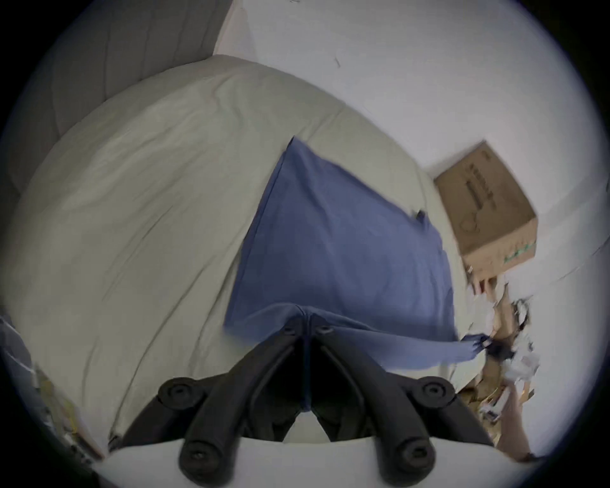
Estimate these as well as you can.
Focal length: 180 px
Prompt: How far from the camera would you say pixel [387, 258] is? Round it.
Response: approx. 33 centimetres

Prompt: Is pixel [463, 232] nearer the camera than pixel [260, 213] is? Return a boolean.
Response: false

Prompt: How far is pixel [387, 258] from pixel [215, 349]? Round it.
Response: approx. 32 centimetres

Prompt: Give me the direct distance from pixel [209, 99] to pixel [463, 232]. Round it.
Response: approx. 117 centimetres

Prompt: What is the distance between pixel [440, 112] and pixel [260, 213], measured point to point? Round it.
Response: approx. 109 centimetres

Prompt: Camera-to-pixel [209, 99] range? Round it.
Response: approx. 29 centimetres

